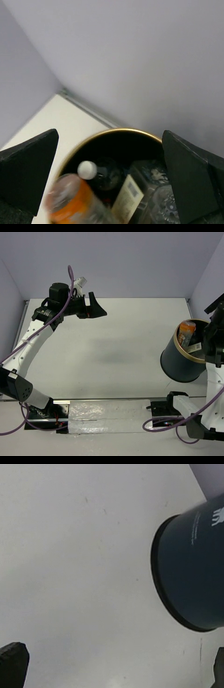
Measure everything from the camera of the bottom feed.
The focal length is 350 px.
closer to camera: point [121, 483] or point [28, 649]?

point [28, 649]

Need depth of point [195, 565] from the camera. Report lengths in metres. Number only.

0.535

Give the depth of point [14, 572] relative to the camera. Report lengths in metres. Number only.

0.465

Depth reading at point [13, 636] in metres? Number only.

0.442

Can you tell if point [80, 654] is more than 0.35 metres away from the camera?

Yes.

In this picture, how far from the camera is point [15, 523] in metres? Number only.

0.483

